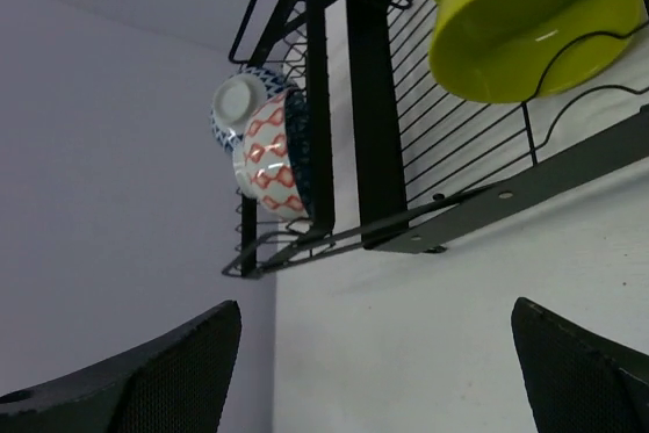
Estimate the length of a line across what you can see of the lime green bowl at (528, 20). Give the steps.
True span ≈ 10.7 cm
Opposite edges: (433, 33), (633, 33)
Span in pixels = 633 - 433 = 200 px
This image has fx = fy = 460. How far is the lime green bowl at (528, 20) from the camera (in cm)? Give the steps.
Distance = focal length · true span / span in pixels = 460 · 10.7 / 200 = 24.6 cm
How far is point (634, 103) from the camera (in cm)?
25.5
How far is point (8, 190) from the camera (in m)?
0.64
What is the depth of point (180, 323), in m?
0.74
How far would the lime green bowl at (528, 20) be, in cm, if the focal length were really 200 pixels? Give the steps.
Distance = focal length · true span / span in pixels = 200 · 10.7 / 200 = 10.7 cm
